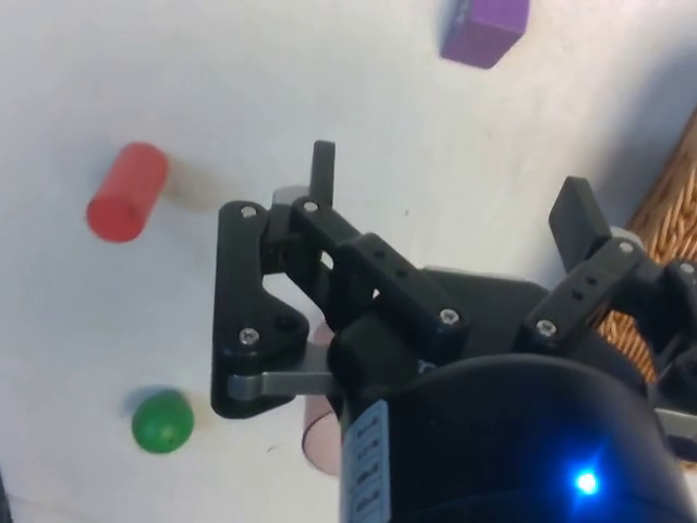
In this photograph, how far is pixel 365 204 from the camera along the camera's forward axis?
40.8 cm

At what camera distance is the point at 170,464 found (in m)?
0.559

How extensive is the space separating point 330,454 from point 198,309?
0.137 m

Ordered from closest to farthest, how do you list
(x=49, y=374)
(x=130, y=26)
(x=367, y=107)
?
1. (x=130, y=26)
2. (x=367, y=107)
3. (x=49, y=374)

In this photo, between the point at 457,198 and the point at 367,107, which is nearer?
the point at 367,107

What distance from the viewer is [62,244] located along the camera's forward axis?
42.2 centimetres

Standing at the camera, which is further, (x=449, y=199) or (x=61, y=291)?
(x=61, y=291)

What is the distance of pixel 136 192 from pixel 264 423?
25.2 cm

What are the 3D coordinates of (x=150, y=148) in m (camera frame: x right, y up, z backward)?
(-0.113, 0.071, -0.378)

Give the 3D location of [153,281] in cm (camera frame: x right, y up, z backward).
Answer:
(-13.1, -0.6, -44.0)

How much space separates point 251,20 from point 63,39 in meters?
0.098

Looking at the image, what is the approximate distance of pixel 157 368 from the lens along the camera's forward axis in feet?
1.606

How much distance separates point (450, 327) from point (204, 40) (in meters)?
0.269

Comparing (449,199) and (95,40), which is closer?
(95,40)

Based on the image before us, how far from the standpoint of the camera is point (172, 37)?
345 mm

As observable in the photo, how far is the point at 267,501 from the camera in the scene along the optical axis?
23.43 inches

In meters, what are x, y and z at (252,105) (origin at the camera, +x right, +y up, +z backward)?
(-0.054, 0.093, -0.368)

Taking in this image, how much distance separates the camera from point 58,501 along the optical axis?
58.7 centimetres

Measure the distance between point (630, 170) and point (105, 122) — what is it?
30.6cm

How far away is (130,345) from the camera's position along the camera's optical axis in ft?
1.559

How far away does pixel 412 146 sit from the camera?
0.385 metres

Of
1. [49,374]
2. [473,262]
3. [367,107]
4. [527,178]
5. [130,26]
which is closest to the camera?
[130,26]

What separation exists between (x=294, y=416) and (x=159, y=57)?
0.959ft
